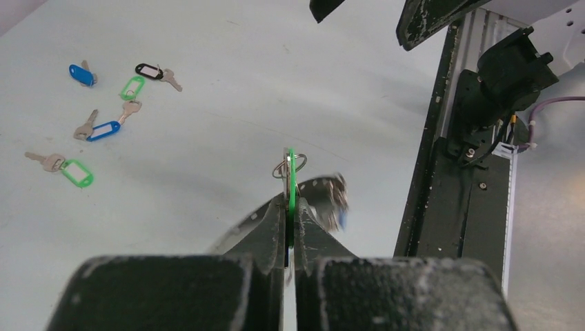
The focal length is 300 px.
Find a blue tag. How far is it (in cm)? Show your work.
Pixel: (82, 75)
Endpoints: (69, 68), (94, 82)
Apparent size = √((94 − 69)² + (82 − 68)²) = 29 px
Physical size ≈ 4.6 cm
Depth = focal length × physical size / apparent size = 300 × 4.6 / 29 = 47.6 cm
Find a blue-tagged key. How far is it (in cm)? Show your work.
Pixel: (104, 130)
Endpoints: (91, 135), (120, 124)
Apparent size = √((120 − 91)² + (135 − 124)²) = 31 px
Physical size ≈ 4.2 cm
Depth = focal length × physical size / apparent size = 300 × 4.2 / 31 = 40.6 cm
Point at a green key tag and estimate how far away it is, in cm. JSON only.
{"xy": [74, 170], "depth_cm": 39.7}
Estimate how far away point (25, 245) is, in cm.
35.4
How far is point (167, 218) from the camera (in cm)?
38.6
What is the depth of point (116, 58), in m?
0.49
